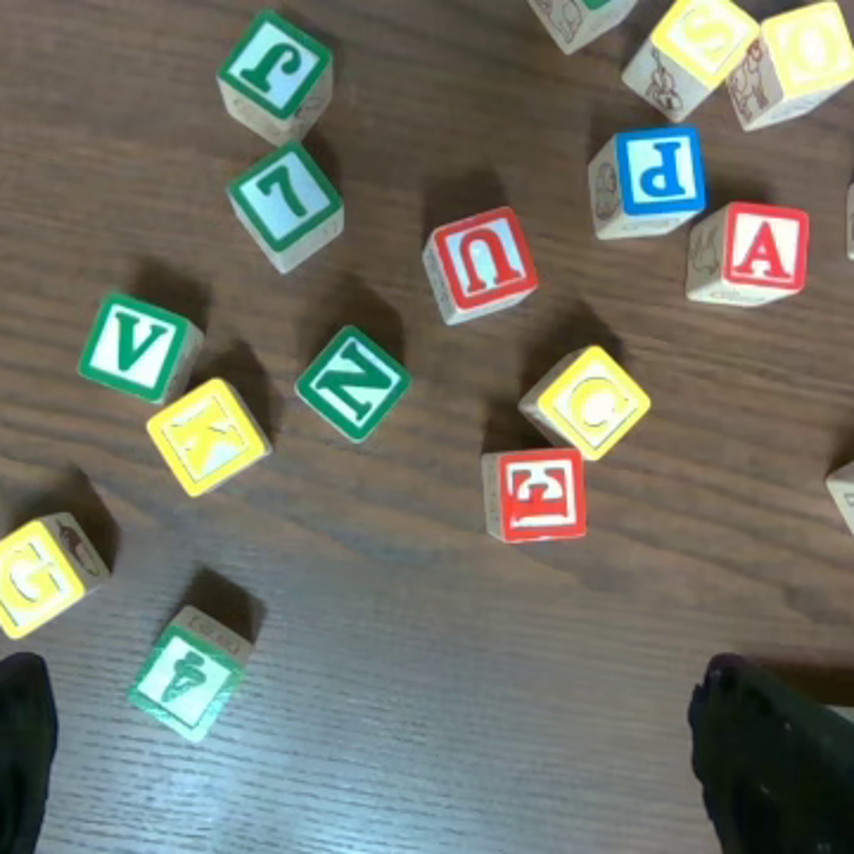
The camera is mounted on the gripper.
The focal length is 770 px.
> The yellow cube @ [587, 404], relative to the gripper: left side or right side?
right
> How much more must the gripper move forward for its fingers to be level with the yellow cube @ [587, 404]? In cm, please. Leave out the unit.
17.0
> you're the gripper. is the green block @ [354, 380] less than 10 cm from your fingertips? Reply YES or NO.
NO
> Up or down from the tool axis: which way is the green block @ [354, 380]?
down
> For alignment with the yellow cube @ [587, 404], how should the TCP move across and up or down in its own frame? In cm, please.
right: 7.5; down: 3.7
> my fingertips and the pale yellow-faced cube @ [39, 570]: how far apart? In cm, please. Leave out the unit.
19.2
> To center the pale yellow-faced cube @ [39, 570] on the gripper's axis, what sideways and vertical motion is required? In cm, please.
left: 10.8; down: 8.2
